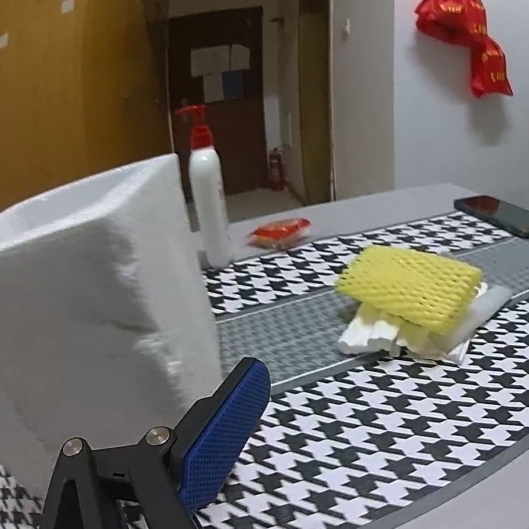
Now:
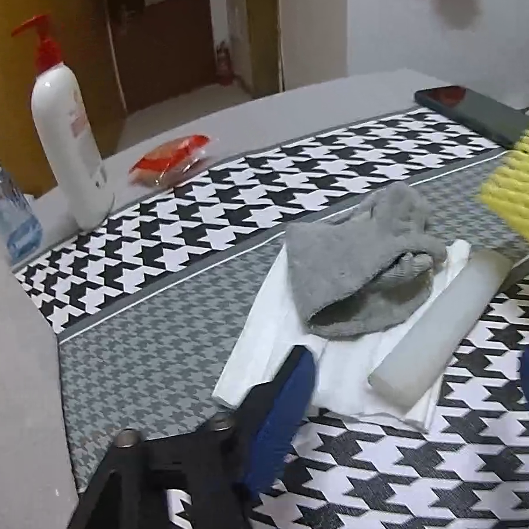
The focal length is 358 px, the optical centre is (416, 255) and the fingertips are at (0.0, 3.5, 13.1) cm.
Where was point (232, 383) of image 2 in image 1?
[350, 338]
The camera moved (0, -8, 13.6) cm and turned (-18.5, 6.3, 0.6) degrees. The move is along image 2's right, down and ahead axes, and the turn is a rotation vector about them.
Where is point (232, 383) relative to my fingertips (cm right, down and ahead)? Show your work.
In image 1: (350, 338)
Lens distortion: too large to triangulate
Depth ≈ 13.4 cm
Right of the camera ≈ -8.0 cm
Down from the camera ≈ 5.6 cm
Offset = (right, down, depth) − fingertips = (-8.0, 5.6, 13.4) − (0.0, 3.5, 13.1) = (-8.0, 2.1, 0.3) cm
Between the fingers? no
